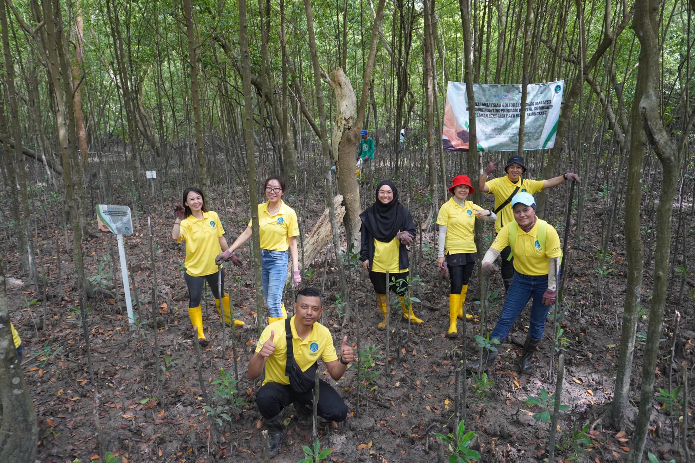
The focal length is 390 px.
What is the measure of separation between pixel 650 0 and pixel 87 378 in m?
4.12

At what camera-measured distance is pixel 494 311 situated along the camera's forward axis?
4.12 m

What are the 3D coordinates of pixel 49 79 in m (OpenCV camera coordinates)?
(-5.78, -2.94, 7.64)

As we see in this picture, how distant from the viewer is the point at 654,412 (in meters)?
2.50

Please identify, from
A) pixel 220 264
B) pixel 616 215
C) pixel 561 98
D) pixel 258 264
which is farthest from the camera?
pixel 616 215

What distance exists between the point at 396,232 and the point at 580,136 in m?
2.80

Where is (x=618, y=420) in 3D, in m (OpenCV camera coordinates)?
(1.61, 1.12, 2.34)

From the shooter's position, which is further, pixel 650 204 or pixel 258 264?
pixel 650 204

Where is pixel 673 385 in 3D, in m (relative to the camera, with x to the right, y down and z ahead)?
(2.32, 1.10, 2.80)

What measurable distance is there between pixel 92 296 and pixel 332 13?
8689 mm

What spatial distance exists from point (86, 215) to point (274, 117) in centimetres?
394

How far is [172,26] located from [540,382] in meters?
9.75

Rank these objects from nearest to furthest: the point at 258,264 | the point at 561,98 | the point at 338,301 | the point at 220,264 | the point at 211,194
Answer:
the point at 258,264, the point at 220,264, the point at 338,301, the point at 561,98, the point at 211,194

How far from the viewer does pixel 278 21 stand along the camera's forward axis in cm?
800

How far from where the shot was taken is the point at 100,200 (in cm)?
816

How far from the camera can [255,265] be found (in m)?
2.42

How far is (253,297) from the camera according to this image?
451cm

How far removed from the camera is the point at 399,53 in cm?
556

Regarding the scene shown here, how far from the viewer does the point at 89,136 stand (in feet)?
50.5

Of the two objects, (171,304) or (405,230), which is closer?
(405,230)

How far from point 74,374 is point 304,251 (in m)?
2.39

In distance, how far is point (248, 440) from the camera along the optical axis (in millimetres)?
2436
